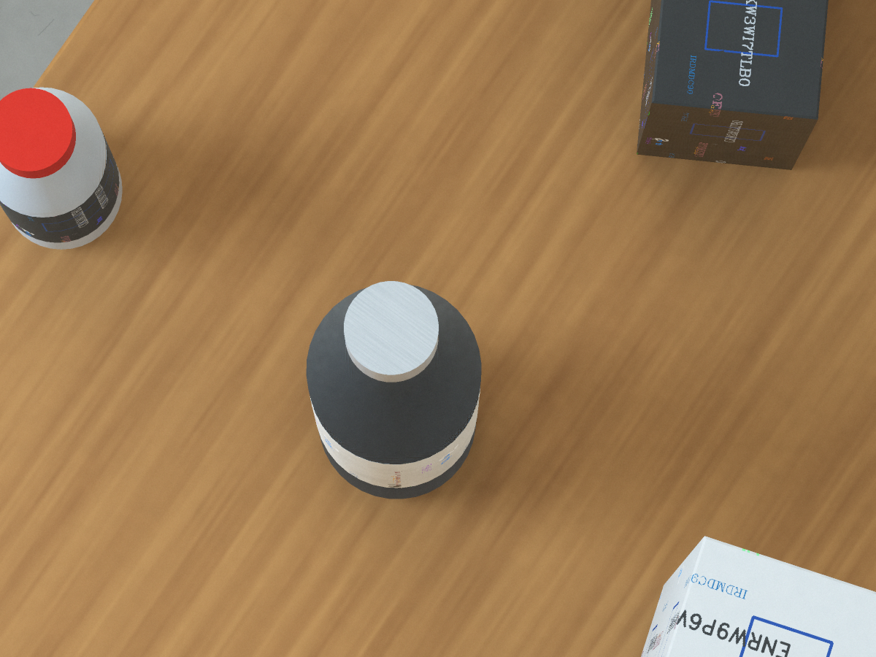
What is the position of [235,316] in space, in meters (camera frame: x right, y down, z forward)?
(-0.077, -0.005, 1.341)

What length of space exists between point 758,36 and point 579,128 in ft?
0.368

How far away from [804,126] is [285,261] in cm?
21.0

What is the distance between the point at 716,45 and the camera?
1.262 m

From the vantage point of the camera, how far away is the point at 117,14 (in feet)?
4.458

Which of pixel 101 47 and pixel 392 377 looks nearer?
pixel 392 377

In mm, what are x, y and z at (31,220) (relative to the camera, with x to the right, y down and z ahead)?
(-149, -40, 1286)

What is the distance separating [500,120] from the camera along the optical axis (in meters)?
1.353

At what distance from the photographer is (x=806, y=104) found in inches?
49.57

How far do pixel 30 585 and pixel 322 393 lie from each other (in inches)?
7.69

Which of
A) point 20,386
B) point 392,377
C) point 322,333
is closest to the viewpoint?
point 392,377

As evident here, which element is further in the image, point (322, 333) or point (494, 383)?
point (494, 383)

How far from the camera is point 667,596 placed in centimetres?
125.9

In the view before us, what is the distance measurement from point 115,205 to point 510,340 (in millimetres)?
159

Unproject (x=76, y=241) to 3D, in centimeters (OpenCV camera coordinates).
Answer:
(-13.8, -3.3, 133.5)

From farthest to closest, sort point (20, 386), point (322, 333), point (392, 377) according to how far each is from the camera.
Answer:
point (20, 386), point (322, 333), point (392, 377)

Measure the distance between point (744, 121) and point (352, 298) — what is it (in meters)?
0.174

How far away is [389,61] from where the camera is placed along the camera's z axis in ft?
4.450

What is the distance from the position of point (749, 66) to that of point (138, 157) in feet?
0.806

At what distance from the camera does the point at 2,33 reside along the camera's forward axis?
2113 mm

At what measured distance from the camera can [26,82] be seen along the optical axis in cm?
210.8

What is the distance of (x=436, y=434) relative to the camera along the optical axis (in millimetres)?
1188
